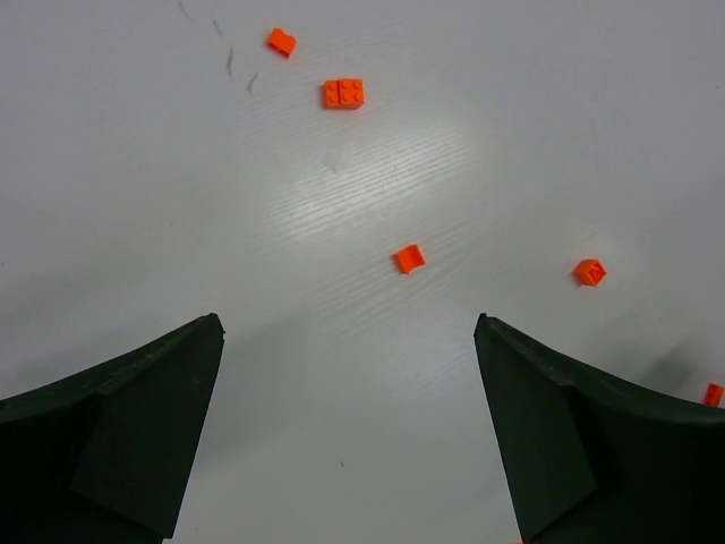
(1) If the photo is rotated 90 degrees clockwise, which ends up farther right: the orange lego at pixel x=590, y=272 or the orange brick at pixel x=283, y=42?
Solution: the orange brick
(2) If the orange brick at pixel x=283, y=42 slid into the orange lego at pixel x=590, y=272, which way would the orange lego at pixel x=590, y=272 get knocked from the camera's view, right or left?
Solution: right
(3) To tow the orange lego at pixel x=590, y=272 toward the nearer side edge of the picture, do you pull it right?
Solution: yes
(4) Sweeping your gaze up the frame from its lower edge, which would you notice first, the orange brick at pixel x=283, y=42 or the orange lego at pixel x=590, y=272?
Solution: the orange lego
